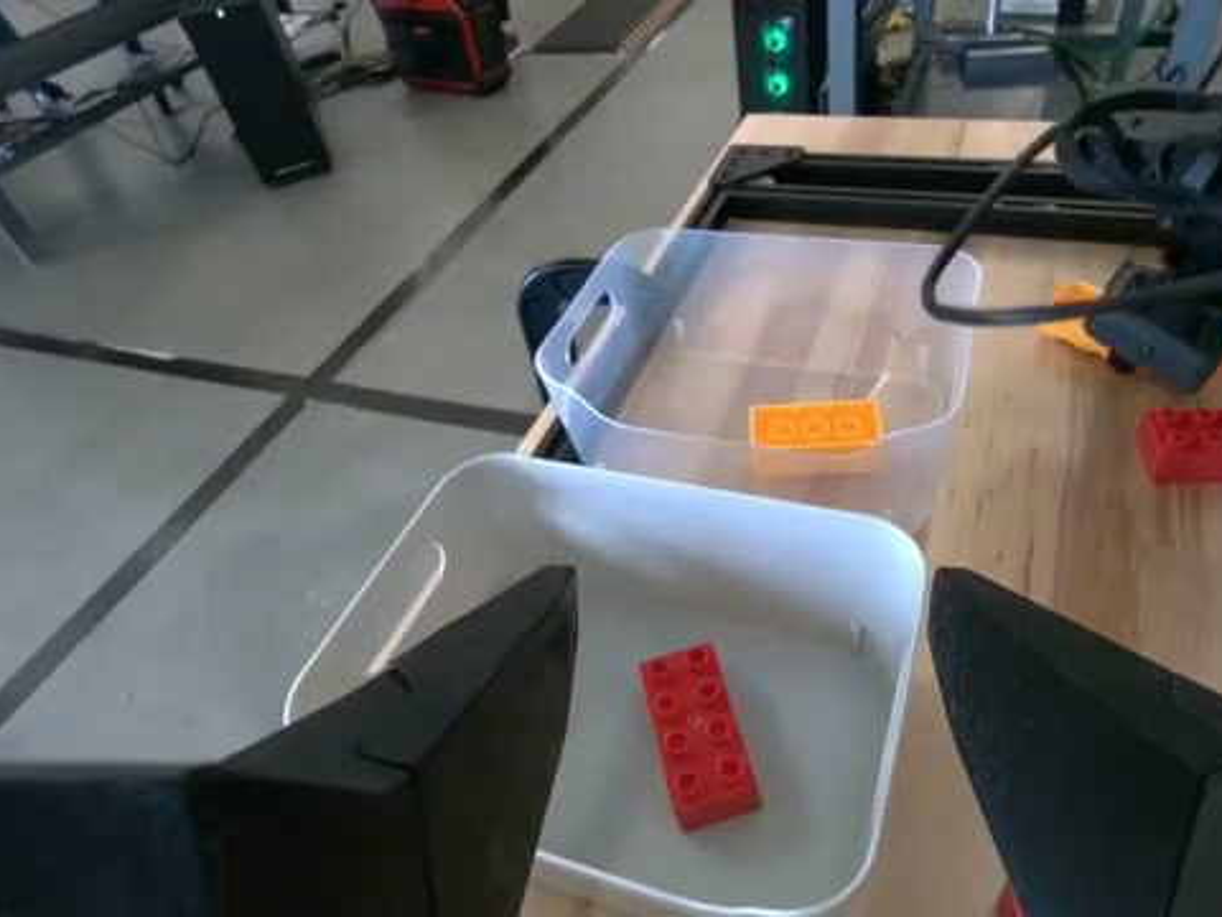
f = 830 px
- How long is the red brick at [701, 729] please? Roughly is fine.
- Approximately 7 centimeters
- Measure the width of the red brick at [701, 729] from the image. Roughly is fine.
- Approximately 3 centimeters
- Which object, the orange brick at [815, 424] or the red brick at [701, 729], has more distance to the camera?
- The orange brick
